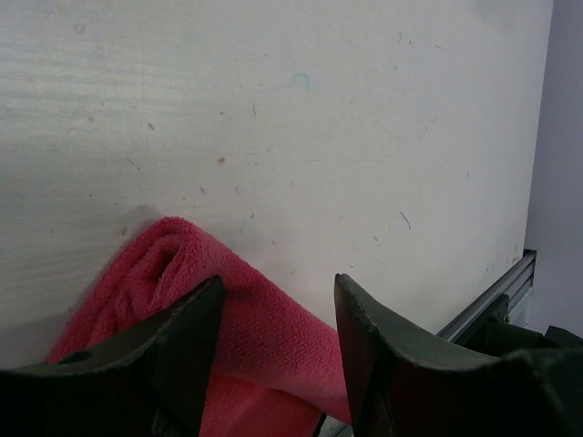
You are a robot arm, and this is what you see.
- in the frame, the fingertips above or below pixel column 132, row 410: above
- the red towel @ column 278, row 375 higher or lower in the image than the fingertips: lower
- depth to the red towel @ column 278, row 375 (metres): 0.15
